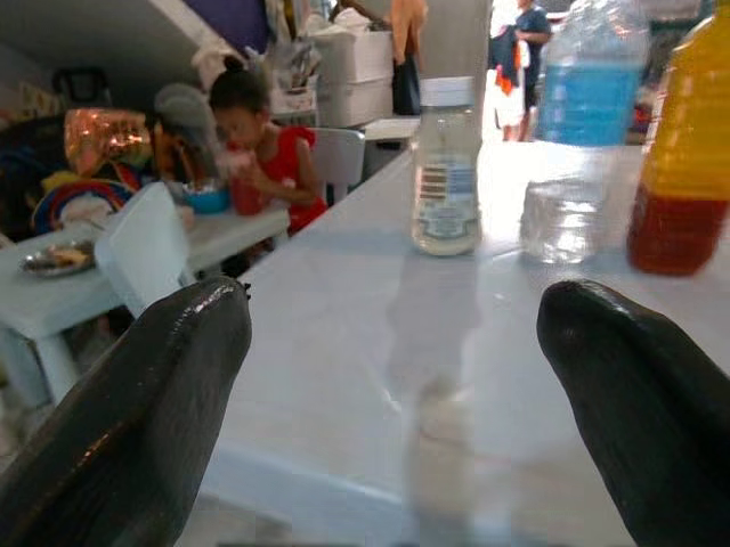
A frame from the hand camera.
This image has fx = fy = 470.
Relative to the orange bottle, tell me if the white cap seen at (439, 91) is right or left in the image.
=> left
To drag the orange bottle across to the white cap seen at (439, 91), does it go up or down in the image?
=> up
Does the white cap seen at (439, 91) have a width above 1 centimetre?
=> yes
